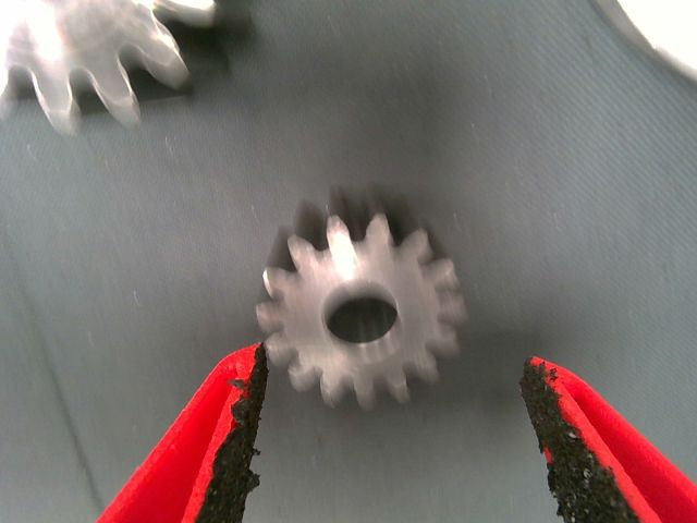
**Where along the depth axis is the surface at (319, 89), counting from the camera?
a) 0.058 metres b) 0.037 metres c) 0.093 metres d) 0.148 metres**
c) 0.093 metres

**The surface at (416, 64) vs the surface at (532, 284): is the first one farther from the camera?
a) No b) Yes**
a) No

**I need to know: is the steel gear at pixel (365, 316) over 0.06 metres from the camera?
a) Yes b) No**
a) Yes

